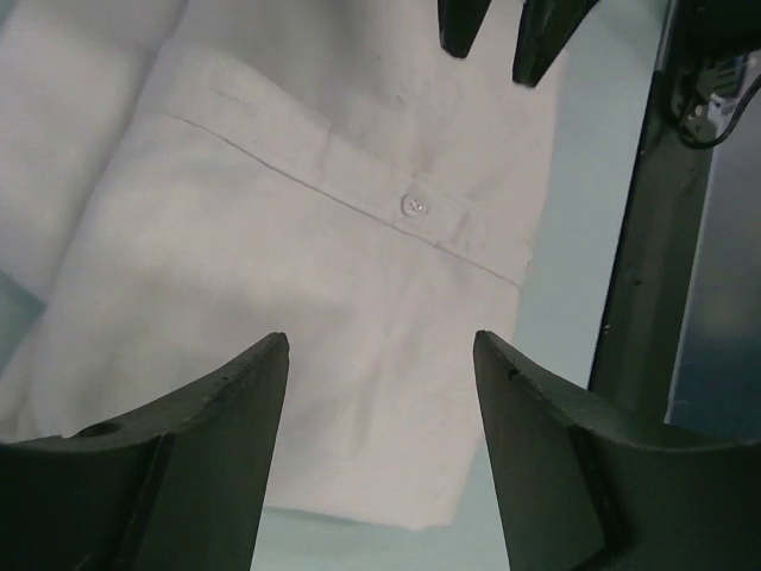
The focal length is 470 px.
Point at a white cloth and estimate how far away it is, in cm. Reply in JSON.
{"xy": [244, 219], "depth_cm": 18.6}
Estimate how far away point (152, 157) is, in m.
0.17
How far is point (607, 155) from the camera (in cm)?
36.6
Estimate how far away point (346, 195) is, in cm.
20.8
